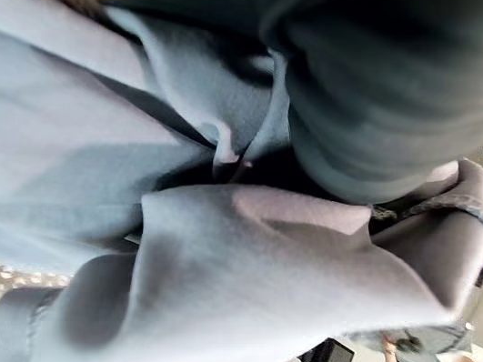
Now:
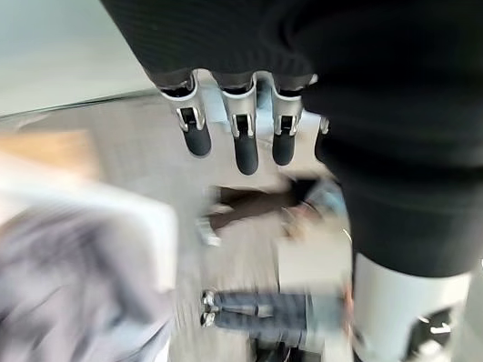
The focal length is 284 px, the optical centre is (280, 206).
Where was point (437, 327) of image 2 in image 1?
moved
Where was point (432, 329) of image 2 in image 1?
moved
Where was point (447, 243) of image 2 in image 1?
on the gripper
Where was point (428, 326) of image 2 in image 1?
moved
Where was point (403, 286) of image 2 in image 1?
moved
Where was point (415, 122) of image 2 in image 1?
on the gripper
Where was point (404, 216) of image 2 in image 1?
on the gripper
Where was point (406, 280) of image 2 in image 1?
moved
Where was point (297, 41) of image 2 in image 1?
on the gripper
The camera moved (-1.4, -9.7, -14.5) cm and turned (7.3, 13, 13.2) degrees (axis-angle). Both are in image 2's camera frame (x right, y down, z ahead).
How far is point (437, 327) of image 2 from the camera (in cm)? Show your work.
In image 1: it moved, so can't triangulate
Estimated depth ≈ 11.2 cm
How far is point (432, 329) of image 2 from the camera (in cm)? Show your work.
In image 1: it moved, so can't triangulate
Estimated depth ≈ 11.2 cm
